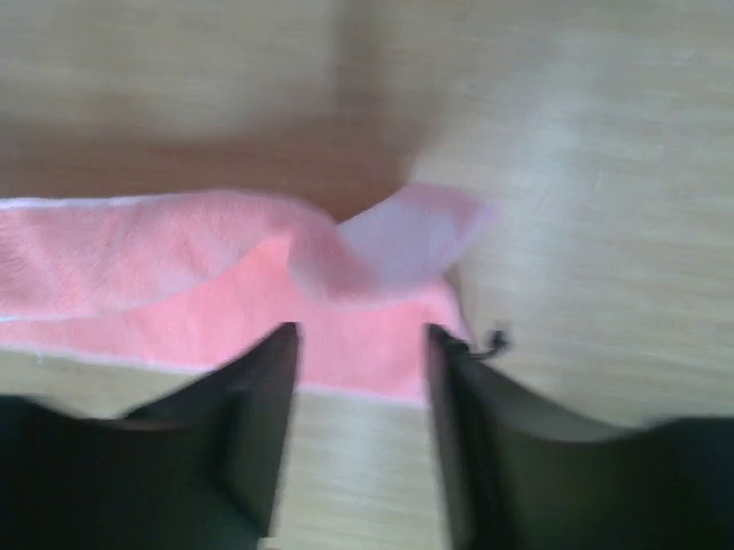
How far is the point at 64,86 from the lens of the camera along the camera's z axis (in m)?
0.233

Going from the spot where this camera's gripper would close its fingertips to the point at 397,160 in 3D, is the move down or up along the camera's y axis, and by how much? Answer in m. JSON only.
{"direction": "up", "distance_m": 0.077}

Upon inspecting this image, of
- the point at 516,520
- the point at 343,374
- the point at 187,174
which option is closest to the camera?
the point at 516,520

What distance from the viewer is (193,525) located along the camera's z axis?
0.218 ft

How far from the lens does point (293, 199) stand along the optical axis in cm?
25.2

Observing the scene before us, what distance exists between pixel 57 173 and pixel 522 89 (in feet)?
0.852

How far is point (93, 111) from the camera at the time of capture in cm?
23.8

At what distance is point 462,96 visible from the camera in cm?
21.6

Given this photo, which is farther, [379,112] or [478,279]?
[478,279]

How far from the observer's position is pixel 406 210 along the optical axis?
0.245m

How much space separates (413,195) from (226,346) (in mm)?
163

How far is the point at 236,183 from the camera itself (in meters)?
0.250

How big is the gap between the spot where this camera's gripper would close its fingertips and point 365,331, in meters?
0.144

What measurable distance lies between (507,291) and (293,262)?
0.127 metres

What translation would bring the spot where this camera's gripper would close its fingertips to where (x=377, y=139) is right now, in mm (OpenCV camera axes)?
(8, -88, 81)

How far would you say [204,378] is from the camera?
0.305 feet

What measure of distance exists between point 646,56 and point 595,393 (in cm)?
20.5

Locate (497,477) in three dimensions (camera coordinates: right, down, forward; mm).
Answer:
(19, 30, 66)

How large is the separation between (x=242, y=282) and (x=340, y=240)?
0.230ft

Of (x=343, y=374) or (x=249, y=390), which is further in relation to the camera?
(x=343, y=374)

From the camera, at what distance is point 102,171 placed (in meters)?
0.255

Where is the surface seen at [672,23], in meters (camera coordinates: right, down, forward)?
(0.131, -0.108, 0.192)

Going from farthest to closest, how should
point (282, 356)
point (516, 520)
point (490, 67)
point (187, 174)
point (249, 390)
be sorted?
point (187, 174), point (490, 67), point (282, 356), point (249, 390), point (516, 520)

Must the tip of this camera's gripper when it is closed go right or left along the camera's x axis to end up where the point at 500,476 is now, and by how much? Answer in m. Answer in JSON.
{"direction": "right", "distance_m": 0.022}

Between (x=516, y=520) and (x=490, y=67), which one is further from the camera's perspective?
(x=490, y=67)

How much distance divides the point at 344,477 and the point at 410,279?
0.205 metres

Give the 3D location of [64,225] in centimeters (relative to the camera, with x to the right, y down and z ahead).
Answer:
(-17.5, -2.8, 25.6)
